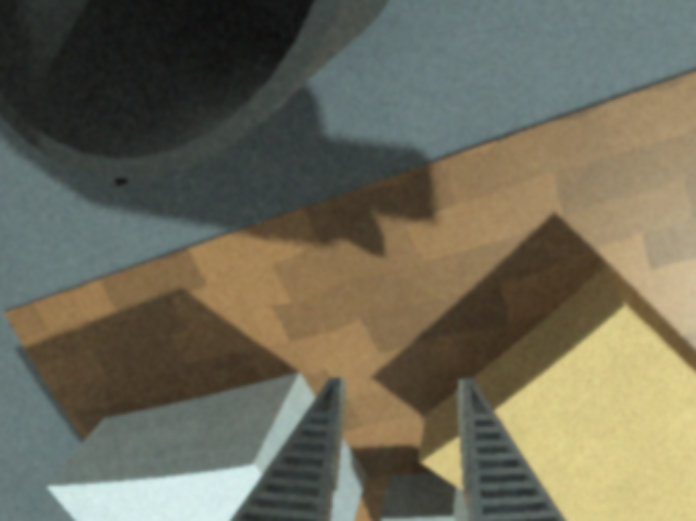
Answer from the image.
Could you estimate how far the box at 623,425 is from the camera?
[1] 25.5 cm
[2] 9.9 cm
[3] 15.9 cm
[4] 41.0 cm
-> 3
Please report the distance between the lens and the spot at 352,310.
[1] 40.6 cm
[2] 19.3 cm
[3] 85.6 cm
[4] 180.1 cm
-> 2
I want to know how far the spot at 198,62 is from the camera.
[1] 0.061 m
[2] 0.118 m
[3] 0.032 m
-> 2
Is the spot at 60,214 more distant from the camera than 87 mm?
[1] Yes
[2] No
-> 1
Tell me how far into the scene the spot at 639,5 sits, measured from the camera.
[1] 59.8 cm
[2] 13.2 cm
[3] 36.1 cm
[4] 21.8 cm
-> 2
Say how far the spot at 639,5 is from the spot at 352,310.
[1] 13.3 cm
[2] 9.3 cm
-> 1
